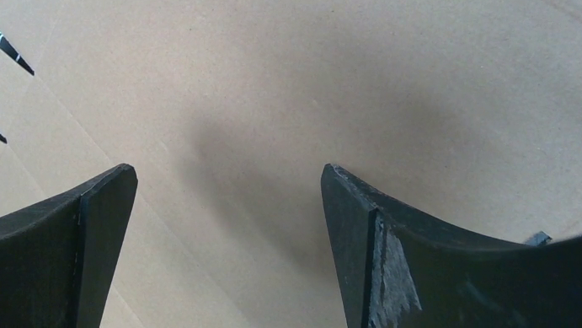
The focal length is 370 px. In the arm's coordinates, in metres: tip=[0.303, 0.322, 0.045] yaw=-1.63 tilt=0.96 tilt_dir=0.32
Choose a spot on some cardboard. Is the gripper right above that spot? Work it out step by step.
Cardboard: at (258, 51)
Spot straight below the gripper: (255, 165)
Offset right in the picture ≈ 0.003 m
Offset up in the picture ≈ 0.053 m
Picture right, in the arm's axes = (cos(yaw), sin(yaw)) = (cos(-1.63), sin(-1.63)) = (-0.059, -0.998)
Picture up, in the arm's axes = (-sin(yaw), cos(yaw)) = (0.998, -0.059)
Move = offset right * picture right + offset up * picture up = 0.003 * (-0.059, -0.998) + 0.053 * (0.998, -0.059) = (0.053, -0.006) m
Goal = tip + move = (0.303, 0.322) + (0.053, -0.006) = (0.356, 0.316) m
Length of the move = sqrt(0.053^2 + (-0.006)^2) = 0.053 m
Lined up (within 0.02 m)? 0.053 >= 0.02, so no
